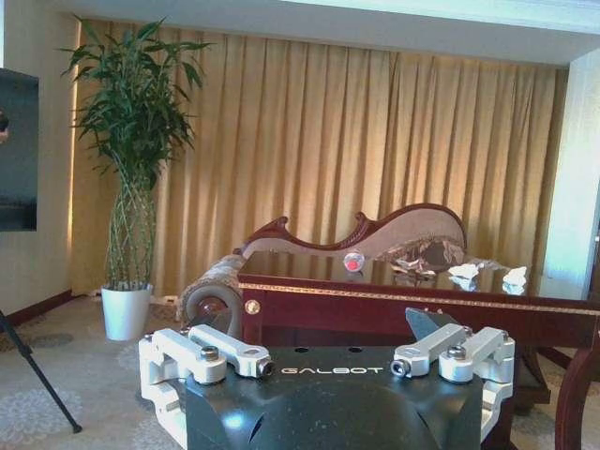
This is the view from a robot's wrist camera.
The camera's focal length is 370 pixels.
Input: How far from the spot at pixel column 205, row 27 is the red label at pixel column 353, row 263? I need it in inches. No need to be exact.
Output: 103
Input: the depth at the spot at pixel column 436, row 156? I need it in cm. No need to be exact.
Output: 327
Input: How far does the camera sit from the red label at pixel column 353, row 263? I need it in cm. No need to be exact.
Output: 126
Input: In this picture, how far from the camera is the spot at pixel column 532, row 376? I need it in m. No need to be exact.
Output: 1.92
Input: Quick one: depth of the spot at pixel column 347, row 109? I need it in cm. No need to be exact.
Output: 318
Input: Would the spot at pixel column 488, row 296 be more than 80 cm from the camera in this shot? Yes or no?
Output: Yes
